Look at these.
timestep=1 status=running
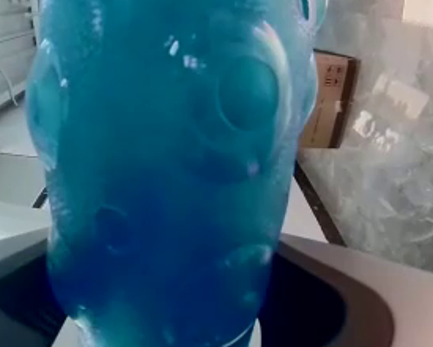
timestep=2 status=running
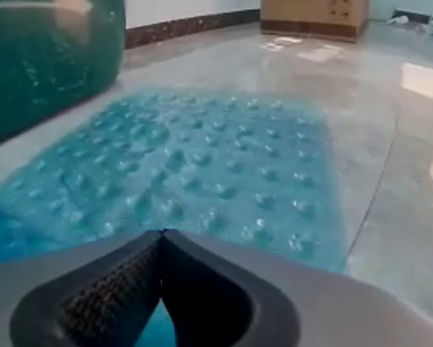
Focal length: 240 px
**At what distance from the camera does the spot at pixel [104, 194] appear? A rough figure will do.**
25 cm

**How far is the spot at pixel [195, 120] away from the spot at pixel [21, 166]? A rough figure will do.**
28 cm

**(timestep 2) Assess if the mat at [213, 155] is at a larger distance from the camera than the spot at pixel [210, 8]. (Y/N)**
N

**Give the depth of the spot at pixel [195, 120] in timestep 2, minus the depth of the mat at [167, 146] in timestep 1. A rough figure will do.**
33 cm

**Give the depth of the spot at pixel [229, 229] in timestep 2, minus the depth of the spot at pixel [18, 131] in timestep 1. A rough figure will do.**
-142 cm

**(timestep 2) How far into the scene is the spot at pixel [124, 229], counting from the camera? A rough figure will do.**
21 cm

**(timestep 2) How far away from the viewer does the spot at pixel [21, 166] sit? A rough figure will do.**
27 cm

